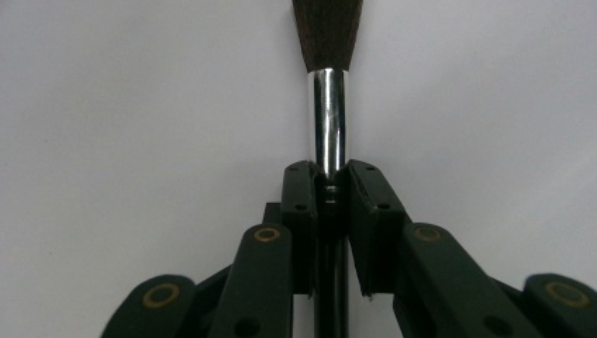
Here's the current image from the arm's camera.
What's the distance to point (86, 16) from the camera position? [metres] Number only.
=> 0.106
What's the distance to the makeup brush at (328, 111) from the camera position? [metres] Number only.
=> 0.082
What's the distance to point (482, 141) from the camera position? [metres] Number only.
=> 0.107
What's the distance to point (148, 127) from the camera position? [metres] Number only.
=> 0.107
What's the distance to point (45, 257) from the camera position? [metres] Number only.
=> 0.109
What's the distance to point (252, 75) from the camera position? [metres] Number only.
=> 0.107
